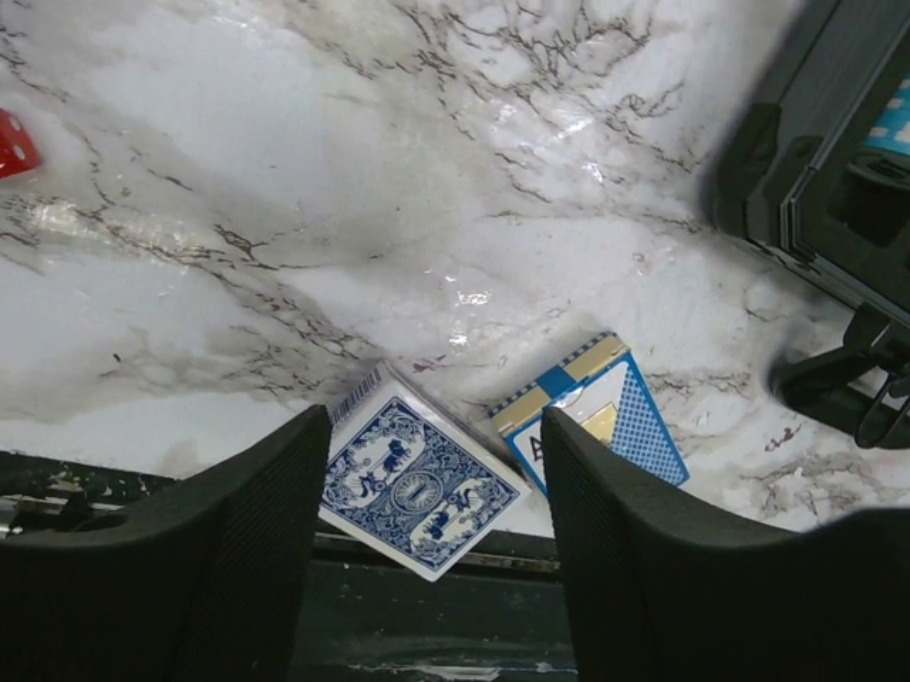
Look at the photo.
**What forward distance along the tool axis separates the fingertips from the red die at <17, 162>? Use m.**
0.060

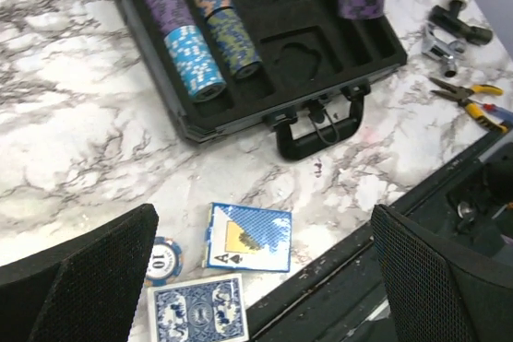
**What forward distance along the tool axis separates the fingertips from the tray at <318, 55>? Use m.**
0.321

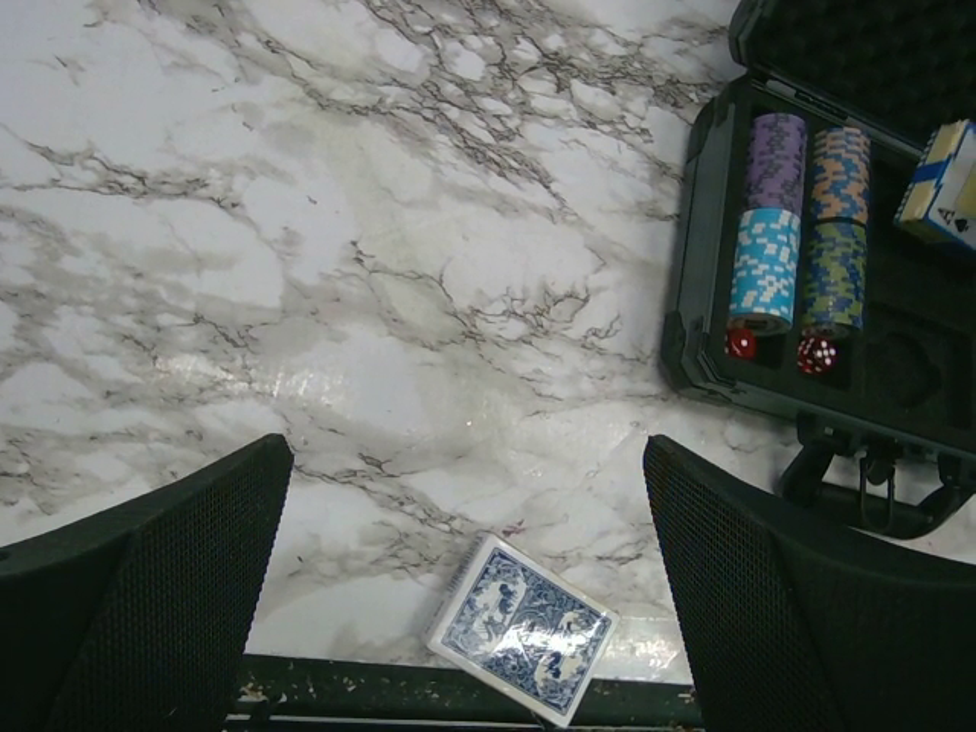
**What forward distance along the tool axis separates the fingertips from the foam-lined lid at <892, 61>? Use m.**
0.343

